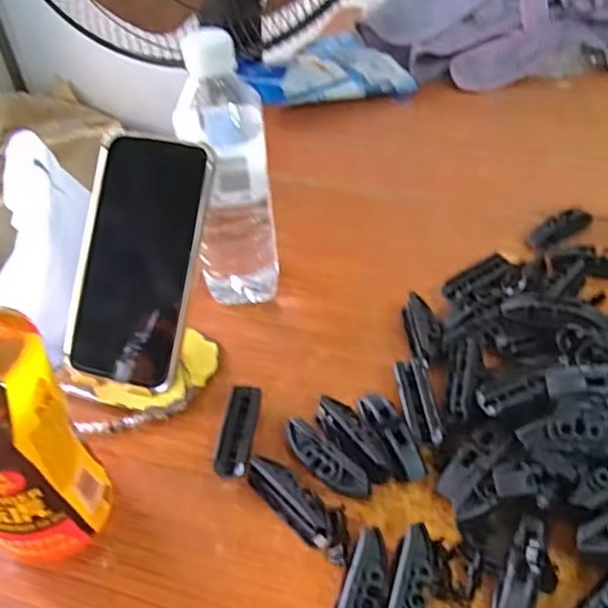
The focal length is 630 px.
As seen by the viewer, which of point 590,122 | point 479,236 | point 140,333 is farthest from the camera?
point 590,122

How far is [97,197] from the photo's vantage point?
439mm

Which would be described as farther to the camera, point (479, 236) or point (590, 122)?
point (590, 122)

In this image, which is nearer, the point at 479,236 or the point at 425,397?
the point at 425,397

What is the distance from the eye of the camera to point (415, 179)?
26.22 inches

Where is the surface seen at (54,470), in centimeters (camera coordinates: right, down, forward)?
(-13.5, 9.0, 34.1)

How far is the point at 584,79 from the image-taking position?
79.3 centimetres

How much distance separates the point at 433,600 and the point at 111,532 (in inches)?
7.74

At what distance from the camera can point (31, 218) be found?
2.094ft

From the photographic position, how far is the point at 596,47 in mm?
790

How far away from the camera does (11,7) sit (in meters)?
1.282

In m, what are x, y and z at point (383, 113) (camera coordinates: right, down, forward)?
(0.096, -0.231, 0.765)

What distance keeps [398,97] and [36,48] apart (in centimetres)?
90.9

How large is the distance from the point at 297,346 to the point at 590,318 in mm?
215

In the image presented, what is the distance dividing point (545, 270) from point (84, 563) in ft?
1.343

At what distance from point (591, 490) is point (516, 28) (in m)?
0.612

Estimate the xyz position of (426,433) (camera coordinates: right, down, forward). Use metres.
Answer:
(0.080, 0.085, 0.414)

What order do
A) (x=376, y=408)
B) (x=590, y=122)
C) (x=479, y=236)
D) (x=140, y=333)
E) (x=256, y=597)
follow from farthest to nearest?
(x=590, y=122)
(x=479, y=236)
(x=140, y=333)
(x=376, y=408)
(x=256, y=597)

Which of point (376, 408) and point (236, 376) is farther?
point (236, 376)

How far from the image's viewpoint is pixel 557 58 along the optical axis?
78.7 centimetres

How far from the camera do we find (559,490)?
0.370 meters

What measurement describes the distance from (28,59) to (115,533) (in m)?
1.241

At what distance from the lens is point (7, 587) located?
1.198ft
